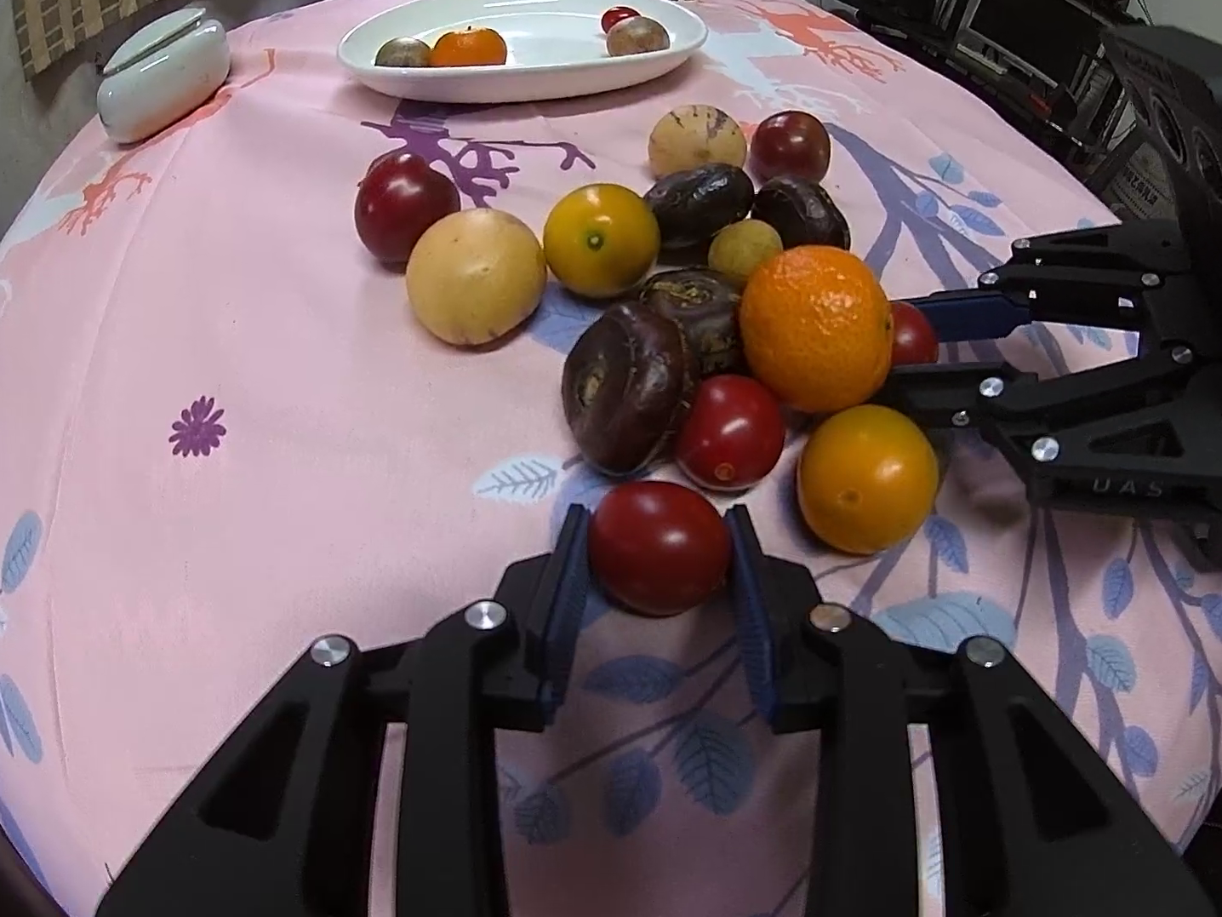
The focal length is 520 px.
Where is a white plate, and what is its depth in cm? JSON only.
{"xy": [549, 26], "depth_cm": 34.3}
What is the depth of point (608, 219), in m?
0.15
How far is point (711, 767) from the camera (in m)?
0.09
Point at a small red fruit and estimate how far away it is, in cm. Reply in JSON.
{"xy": [733, 433], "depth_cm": 12.7}
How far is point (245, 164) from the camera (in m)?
0.20
